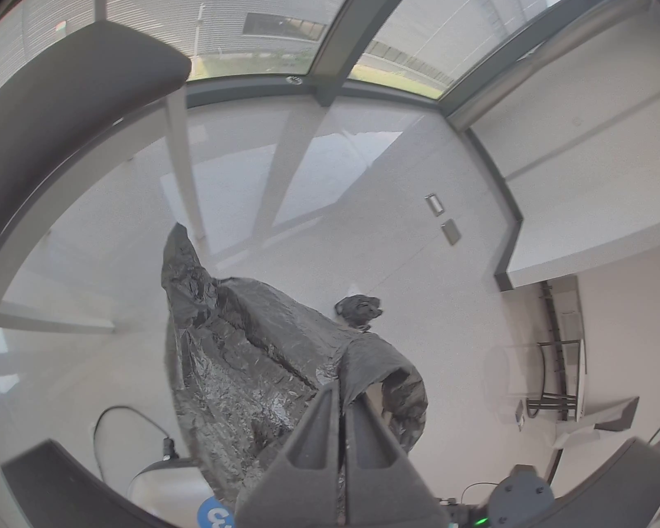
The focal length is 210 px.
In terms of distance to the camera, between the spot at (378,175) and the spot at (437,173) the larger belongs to the spot at (437,173).
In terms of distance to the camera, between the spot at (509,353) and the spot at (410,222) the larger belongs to the spot at (509,353).
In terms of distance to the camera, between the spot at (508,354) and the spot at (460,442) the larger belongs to the spot at (508,354).
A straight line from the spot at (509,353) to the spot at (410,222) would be 1.12 meters long.
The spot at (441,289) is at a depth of 0.86 meters.
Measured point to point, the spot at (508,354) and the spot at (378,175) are 1.35 meters apart.
